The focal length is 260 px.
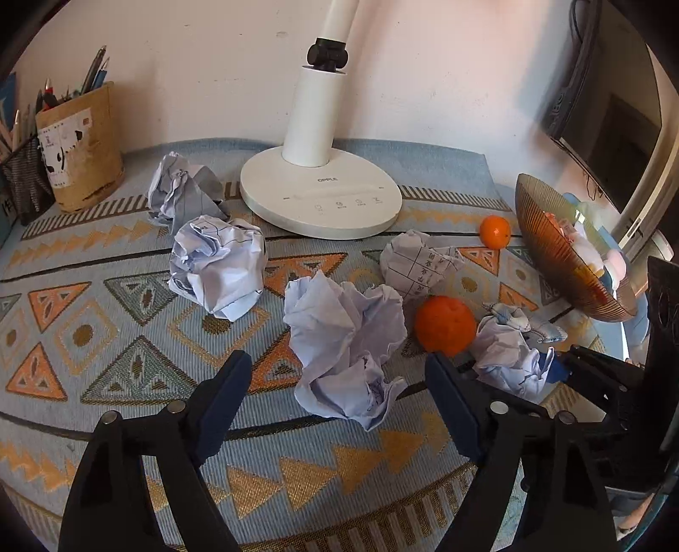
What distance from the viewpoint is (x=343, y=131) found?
0.30 m

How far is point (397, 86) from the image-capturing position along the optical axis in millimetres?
260

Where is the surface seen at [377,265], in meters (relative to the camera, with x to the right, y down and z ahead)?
(0.031, -0.014, 0.198)

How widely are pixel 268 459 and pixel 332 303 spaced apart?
0.08 metres

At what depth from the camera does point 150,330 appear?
4.87 inches

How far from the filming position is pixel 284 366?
0.438 feet

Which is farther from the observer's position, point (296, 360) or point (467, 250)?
point (467, 250)

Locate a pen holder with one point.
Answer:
(80, 148)

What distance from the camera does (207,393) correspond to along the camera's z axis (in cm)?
7.4

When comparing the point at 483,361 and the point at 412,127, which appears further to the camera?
the point at 412,127

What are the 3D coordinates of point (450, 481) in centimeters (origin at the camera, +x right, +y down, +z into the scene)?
(6.4, 11.1, 10.5)

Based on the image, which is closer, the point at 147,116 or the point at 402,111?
the point at 147,116

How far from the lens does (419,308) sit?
15.9 centimetres

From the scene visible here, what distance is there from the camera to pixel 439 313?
14.4 cm

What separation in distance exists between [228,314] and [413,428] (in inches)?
4.81

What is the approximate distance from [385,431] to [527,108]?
54.8cm

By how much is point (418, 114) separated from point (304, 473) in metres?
0.41

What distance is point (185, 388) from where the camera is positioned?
11.1 centimetres

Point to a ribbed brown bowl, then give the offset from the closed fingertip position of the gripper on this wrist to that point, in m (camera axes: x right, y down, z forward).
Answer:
(552, 246), offset (0.235, -0.075, 0.080)
